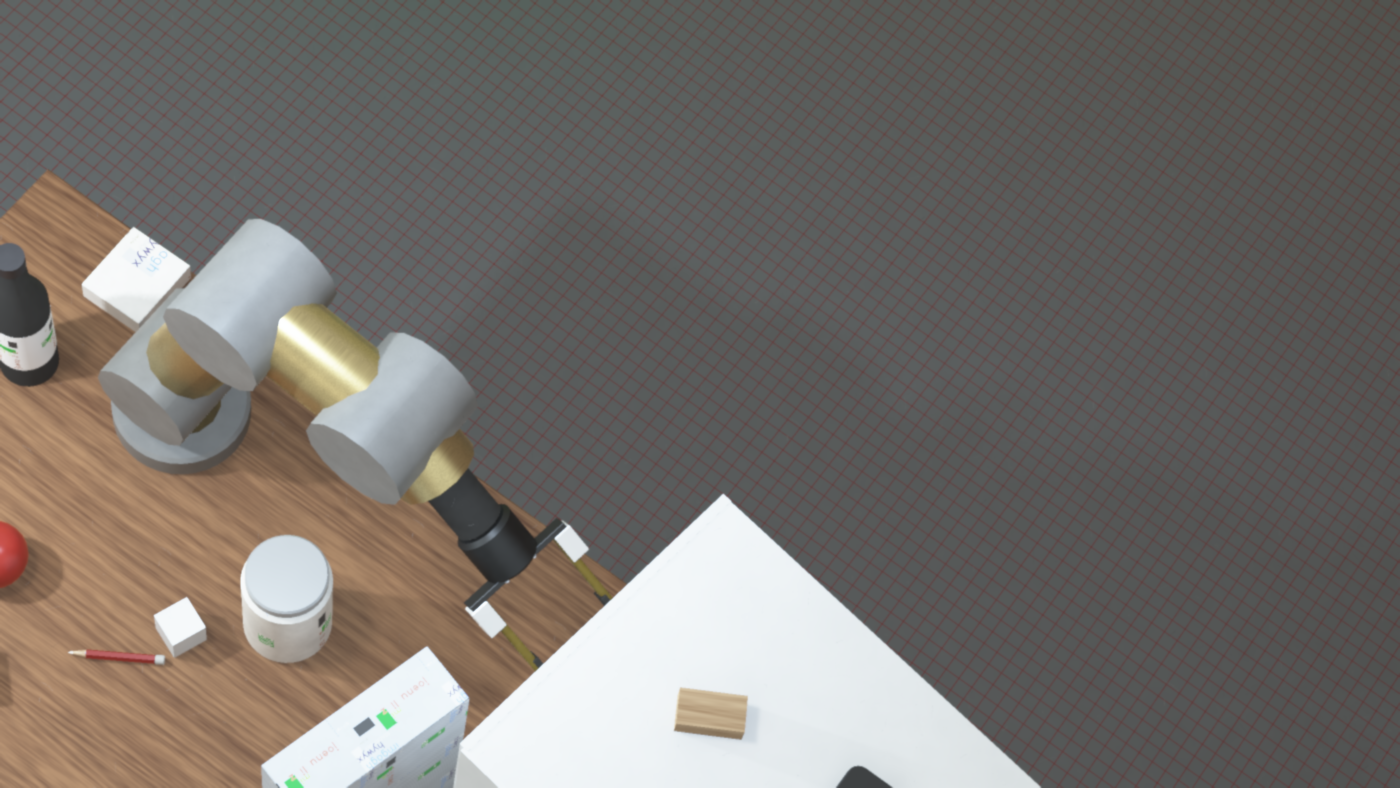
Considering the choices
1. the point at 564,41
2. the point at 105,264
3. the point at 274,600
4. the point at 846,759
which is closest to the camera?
the point at 846,759

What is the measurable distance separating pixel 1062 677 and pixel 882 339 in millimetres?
541

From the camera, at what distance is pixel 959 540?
4071 millimetres

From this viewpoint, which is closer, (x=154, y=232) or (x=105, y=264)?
(x=105, y=264)

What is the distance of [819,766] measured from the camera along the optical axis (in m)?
2.423

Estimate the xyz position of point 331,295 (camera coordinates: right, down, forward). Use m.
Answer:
(-0.331, -0.089, 2.685)

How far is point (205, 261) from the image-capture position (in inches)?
161.77

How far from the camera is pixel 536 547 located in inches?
108.57

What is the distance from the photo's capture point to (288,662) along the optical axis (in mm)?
2927

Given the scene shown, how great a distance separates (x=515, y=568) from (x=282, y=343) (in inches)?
11.94

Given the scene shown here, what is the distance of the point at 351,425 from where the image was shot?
262.0 cm

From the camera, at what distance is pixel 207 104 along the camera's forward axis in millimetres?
4210

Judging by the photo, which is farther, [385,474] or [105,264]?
[105,264]

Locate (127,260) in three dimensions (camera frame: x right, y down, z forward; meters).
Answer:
(-0.586, -0.137, 3.060)

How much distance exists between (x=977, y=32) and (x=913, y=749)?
2152 millimetres

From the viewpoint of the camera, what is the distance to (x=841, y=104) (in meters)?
4.333

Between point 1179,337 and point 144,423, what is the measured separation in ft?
5.892

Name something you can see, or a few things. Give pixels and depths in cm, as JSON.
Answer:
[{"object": "bottle", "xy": [24, 322], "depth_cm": 289.4}, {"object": "jar", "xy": [287, 599], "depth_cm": 281.6}]
